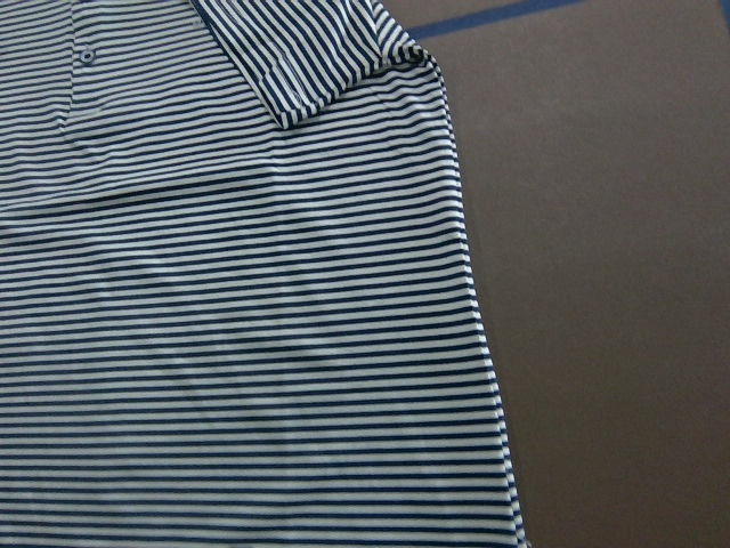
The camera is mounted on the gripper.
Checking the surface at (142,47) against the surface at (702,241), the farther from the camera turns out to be the surface at (142,47).
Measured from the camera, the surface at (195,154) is 33 cm away.
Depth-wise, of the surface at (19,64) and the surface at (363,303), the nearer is the surface at (363,303).
